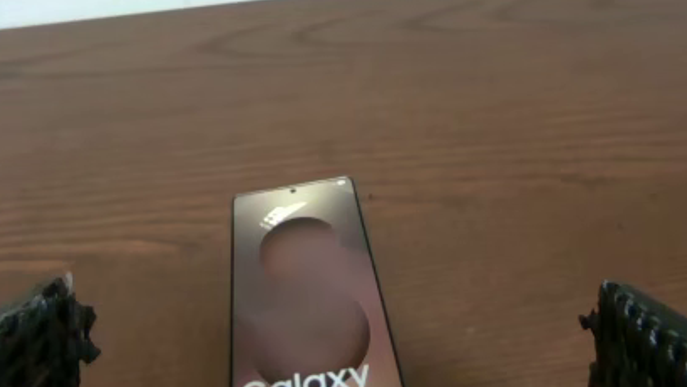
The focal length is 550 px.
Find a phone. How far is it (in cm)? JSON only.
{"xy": [314, 355], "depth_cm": 25.0}
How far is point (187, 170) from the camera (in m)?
0.38
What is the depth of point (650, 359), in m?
0.08
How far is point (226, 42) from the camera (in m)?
0.53
